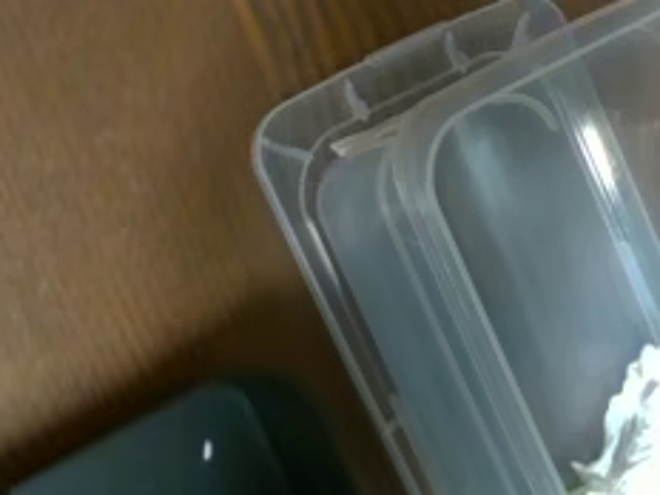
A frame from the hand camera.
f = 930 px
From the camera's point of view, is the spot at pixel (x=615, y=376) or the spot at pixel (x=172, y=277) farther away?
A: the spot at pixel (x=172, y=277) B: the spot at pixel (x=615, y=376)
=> B
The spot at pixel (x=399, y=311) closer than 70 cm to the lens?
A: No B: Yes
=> B
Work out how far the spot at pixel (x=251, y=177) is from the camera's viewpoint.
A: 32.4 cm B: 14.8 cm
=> A
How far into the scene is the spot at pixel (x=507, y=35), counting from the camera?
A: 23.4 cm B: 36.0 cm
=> B
